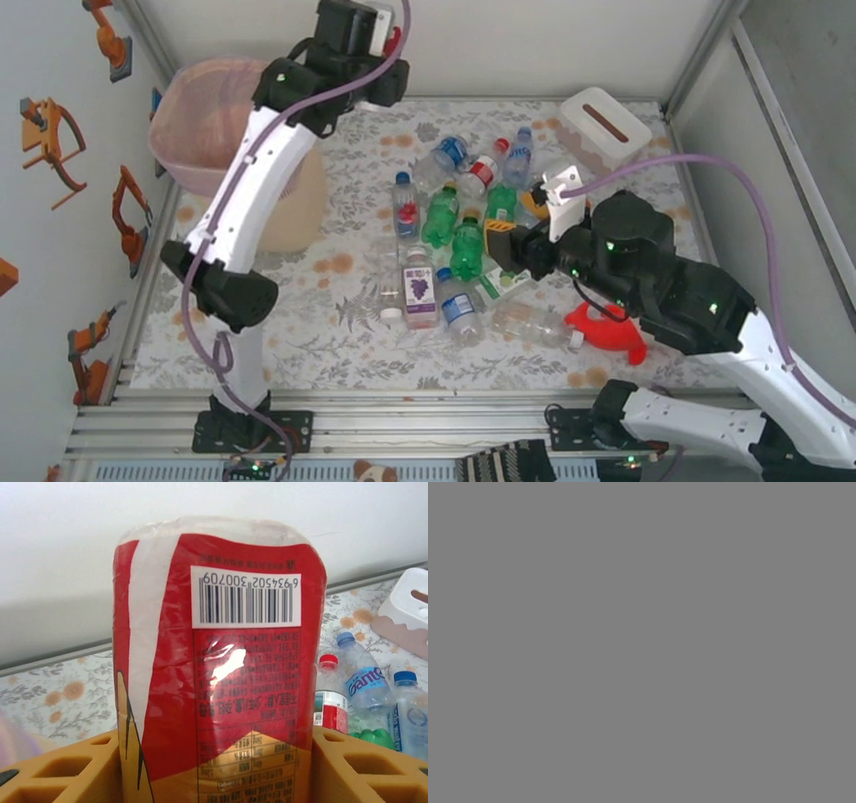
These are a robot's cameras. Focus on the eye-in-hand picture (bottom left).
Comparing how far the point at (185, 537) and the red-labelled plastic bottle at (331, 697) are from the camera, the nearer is the point at (185, 537).
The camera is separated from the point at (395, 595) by 0.479 m.
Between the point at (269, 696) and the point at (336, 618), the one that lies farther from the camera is the point at (336, 618).
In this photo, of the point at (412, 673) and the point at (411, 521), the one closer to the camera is the point at (412, 673).
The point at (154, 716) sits 0.061 m from the camera.
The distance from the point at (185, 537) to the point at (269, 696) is 0.043 m.
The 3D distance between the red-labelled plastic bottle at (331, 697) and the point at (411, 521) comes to 0.433 m.
